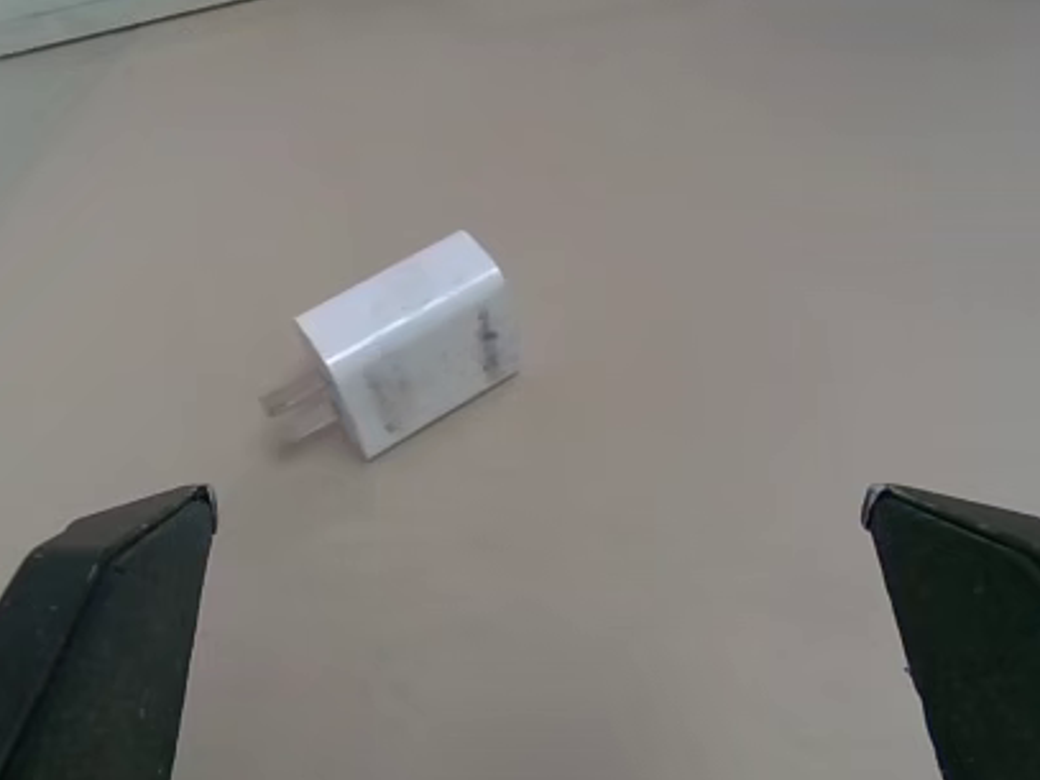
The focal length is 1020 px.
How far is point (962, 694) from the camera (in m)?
0.085
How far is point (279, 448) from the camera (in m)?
0.241
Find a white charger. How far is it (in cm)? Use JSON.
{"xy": [405, 346], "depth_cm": 21.6}
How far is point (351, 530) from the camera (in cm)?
22.3
